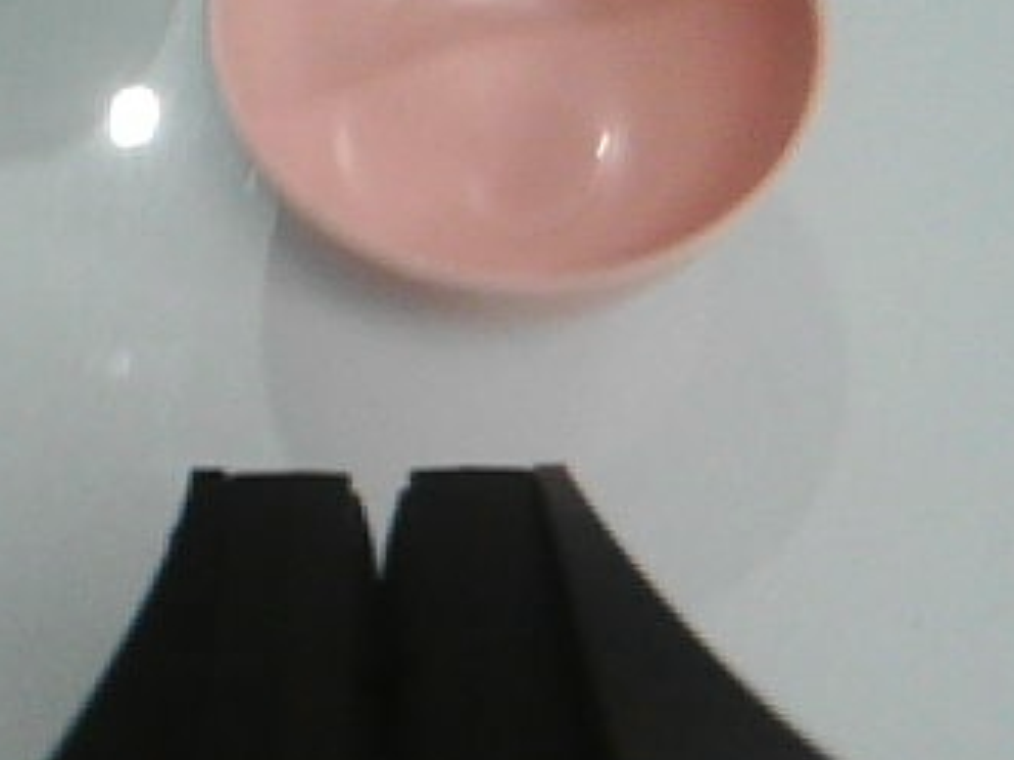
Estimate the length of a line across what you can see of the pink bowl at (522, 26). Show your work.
True size ≈ 13.2 cm
Edge pixels: (212, 33), (822, 33)
Size in pixels = 822 − 212 = 610 px
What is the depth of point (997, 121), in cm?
38.7
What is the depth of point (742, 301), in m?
0.361
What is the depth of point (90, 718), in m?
0.092
